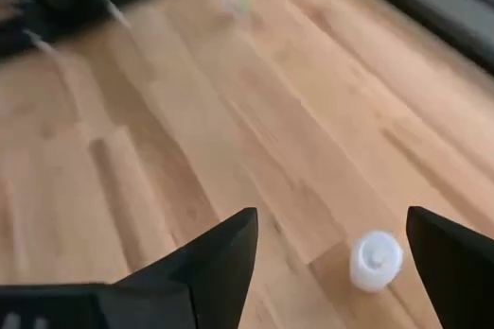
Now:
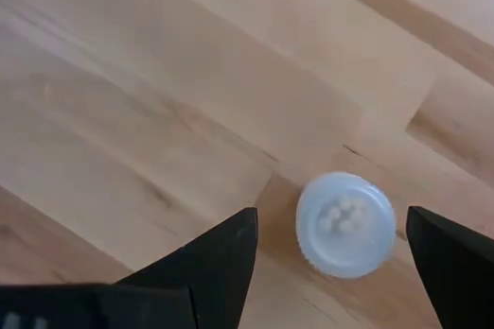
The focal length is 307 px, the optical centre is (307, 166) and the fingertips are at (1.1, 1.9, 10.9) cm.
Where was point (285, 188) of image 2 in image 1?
[346, 250]
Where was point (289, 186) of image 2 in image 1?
[347, 249]
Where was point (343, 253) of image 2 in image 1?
[375, 263]
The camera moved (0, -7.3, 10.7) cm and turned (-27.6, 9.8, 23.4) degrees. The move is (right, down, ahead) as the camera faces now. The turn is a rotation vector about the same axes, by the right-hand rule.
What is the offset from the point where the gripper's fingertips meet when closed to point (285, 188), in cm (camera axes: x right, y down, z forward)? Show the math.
In image 1: (346, 250)
Lens distortion: small
With the camera's turn undone = (346, 250) rotated by (27.6, -9.8, -23.4) degrees = (293, 91)
Shift in y = 91 - 188 = -97 px
Pixels from centre = 91 - 166 = -75 px
Depth = (focal length * move down - pixels from centre * move ahead) / shift = (307 * (-7.3) - (-75) * 10.7) / (-97) = (-2241.1 - (-802.5)) / (-97) = -1438.6 / (-97) = 14.8 cm
Right of the camera = (x - centre x) * depth / focal length = (285 - 307) * 14.8 / 307 = -1.1 cm
Down from the camera = (y - centre y) * depth / focal length = (188 - 166) * 14.8 / 307 = 1.1 cm
From the fingertips = (right, down, depth) - fingertips = (-1.1, 1.1, 14.8) - (1.1, 1.9, 10.9) = (-2.2, -0.8, 3.9) cm
Between the fingers? no
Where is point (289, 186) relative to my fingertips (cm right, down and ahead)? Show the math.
In image 1: (347, 249)
Lens distortion: small
With the camera's turn undone = (347, 249) rotated by (27.6, -9.8, -23.4) degrees = (294, 90)
Shift in y = 90 - 186 = -96 px
Pixels from centre = 90 - 166 = -76 px
Depth = (focal length * move down - pixels from centre * move ahead) / shift = (307 * (-7.3) - (-76) * 10.7) / (-96) = (-2241.1 - (-813.2)) / (-96) = -1427.9 / (-96) = 14.9 cm
Right of the camera = (x - centre x) * depth / focal length = (289 - 307) * 14.9 / 307 = -0.9 cm
Down from the camera = (y - centre y) * depth / focal length = (186 - 166) * 14.9 / 307 = 1.0 cm
From the fingertips = (right, down, depth) - fingertips = (-0.9, 1.0, 14.9) - (1.1, 1.9, 10.9) = (-2.0, -0.9, 4.0) cm
Between the fingers? no
